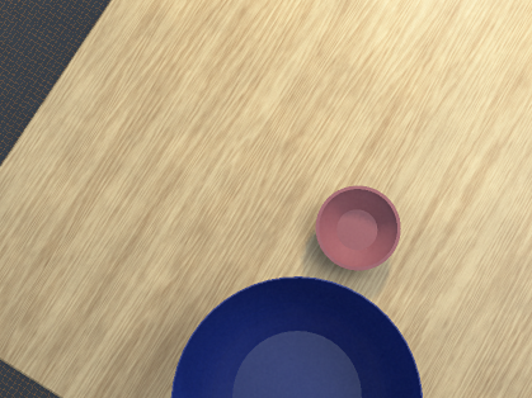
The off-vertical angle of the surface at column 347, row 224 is 90 deg.
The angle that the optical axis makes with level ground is 82 deg.
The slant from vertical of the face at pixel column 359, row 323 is 36 deg.
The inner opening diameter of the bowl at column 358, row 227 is 77 mm.
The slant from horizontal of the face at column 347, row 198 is 48 deg.
